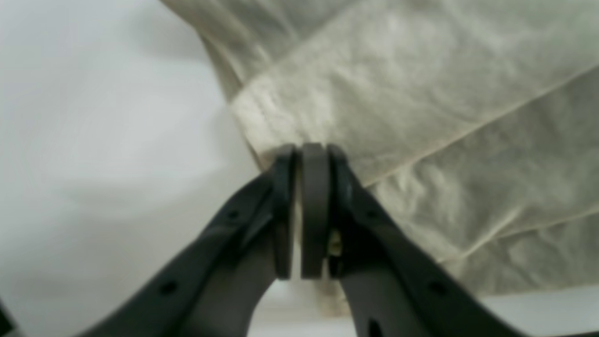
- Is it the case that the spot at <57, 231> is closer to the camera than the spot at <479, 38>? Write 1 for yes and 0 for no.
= 0
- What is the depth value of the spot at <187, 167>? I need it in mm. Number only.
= 154
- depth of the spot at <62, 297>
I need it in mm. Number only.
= 239
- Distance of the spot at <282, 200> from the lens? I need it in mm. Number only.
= 87
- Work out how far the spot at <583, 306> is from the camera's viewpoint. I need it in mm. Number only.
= 121
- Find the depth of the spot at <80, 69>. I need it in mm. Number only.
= 159
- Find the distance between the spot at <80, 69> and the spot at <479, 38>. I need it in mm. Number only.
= 175
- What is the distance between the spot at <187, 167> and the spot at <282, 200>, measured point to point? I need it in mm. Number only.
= 83
